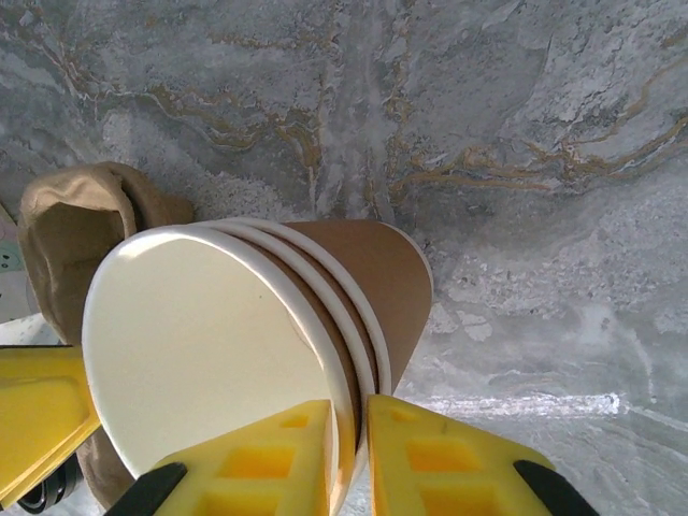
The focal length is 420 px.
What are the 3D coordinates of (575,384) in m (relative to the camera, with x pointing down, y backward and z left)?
(0.053, -0.174, -0.096)

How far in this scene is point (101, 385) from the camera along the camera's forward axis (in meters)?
0.123

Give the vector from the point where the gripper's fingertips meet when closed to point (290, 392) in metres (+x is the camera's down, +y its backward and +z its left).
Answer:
(0.016, -0.067, 0.022)

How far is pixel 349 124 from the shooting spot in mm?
196

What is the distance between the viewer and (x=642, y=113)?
0.478 feet

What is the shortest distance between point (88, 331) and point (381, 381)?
8.3 cm

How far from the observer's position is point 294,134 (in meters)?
0.211

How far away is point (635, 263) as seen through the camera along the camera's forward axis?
0.156m

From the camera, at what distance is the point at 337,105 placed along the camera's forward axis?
0.646 feet

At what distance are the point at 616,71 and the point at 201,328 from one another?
0.172m

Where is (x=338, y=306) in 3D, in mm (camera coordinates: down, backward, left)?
(11, -95, 2)

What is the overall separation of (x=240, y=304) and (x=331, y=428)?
0.271ft

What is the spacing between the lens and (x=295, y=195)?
0.715 feet

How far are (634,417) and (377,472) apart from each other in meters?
0.154

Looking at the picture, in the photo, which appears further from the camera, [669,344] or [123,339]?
[669,344]

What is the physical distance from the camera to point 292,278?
90 millimetres

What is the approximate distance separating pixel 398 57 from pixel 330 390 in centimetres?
14.9

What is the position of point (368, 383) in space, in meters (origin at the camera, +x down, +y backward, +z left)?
(0.029, -0.096, -0.005)

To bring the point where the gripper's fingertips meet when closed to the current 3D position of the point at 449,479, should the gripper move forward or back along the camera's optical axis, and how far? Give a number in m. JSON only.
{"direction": "back", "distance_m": 0.034}

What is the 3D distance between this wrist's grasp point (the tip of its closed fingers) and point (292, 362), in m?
0.076

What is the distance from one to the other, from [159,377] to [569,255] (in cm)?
15.7

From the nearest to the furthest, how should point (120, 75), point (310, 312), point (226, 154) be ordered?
1. point (310, 312)
2. point (226, 154)
3. point (120, 75)

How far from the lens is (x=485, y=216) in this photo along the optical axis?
0.580 feet

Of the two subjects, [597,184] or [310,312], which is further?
[597,184]

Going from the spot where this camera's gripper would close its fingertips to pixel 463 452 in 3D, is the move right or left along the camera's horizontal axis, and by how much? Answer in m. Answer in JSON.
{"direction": "right", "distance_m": 0.019}

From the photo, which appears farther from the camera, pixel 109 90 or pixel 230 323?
pixel 109 90

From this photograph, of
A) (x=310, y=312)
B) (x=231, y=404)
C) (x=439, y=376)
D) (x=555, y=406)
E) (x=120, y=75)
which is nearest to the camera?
(x=310, y=312)
